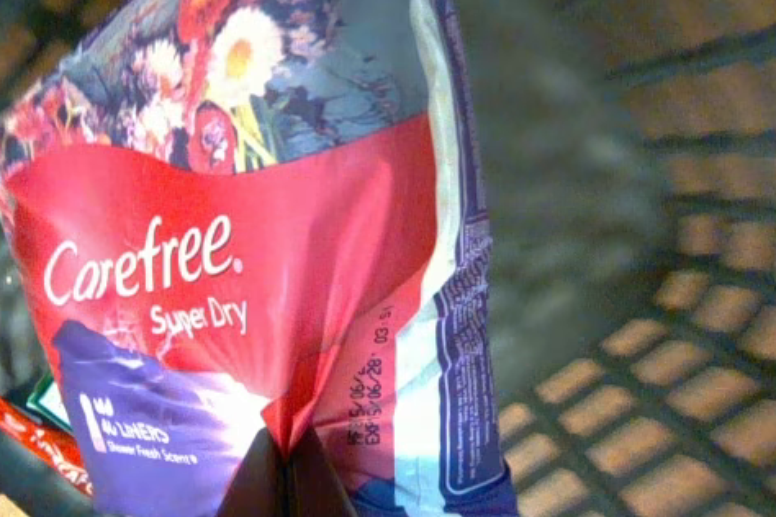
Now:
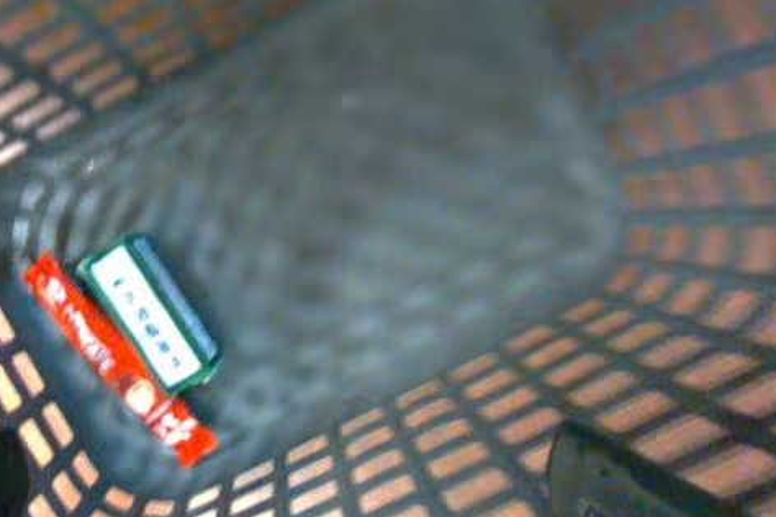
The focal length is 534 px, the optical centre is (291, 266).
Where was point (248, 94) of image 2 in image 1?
hidden
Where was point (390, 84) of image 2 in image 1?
hidden
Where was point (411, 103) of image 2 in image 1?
hidden
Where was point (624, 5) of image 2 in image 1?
out of view
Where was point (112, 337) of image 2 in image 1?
[87, 463]
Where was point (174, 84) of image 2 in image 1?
hidden
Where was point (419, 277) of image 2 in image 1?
hidden
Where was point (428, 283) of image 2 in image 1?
hidden
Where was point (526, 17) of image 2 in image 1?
out of view
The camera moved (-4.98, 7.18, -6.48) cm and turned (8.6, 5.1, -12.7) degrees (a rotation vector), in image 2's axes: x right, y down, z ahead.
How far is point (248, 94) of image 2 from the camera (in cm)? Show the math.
In image 1: hidden, so can't triangulate
Estimated depth ≈ 31.8 cm
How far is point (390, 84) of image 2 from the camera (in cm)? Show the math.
In image 1: hidden, so can't triangulate
Estimated depth ≈ 31.6 cm
